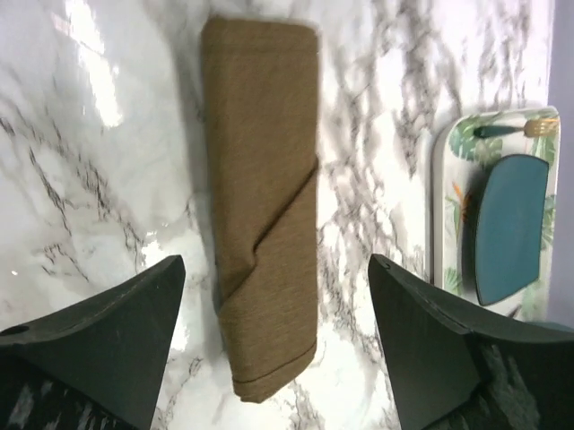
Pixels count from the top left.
Input: Can you tell how far the napkin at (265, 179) is from the camera?
Output: 22.6 centimeters or so.
